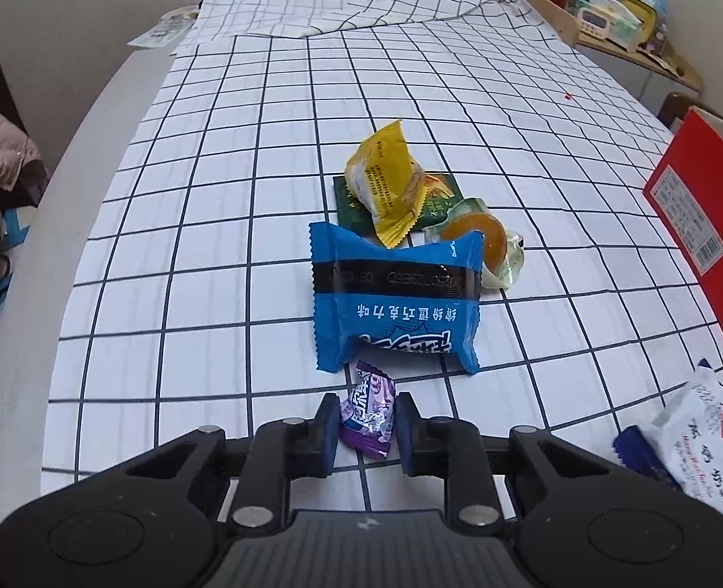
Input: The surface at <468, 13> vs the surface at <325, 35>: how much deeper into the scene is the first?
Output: 0.122 m
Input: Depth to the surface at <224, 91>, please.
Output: 0.329 m
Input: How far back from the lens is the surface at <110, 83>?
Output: 0.365 m
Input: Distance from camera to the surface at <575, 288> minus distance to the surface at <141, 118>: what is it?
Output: -0.085 m
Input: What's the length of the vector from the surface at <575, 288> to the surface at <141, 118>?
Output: 0.398 m
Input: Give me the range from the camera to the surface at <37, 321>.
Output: 0.178 m
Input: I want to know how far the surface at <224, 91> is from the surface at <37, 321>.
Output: 0.273 m
